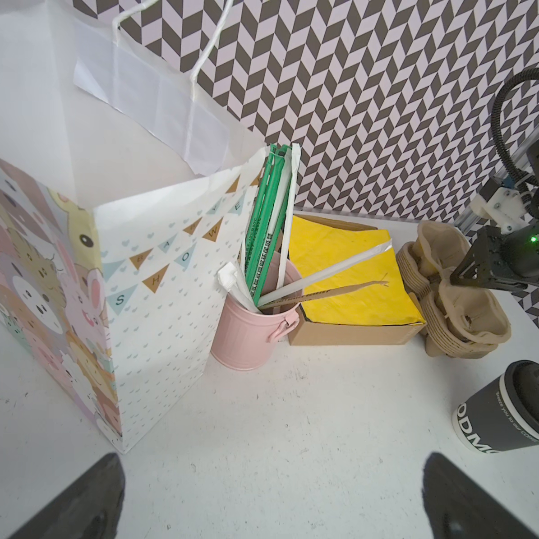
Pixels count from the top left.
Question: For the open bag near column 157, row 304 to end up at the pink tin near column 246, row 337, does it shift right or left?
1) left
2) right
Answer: 2)

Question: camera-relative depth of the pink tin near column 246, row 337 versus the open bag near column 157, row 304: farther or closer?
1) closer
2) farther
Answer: 2)

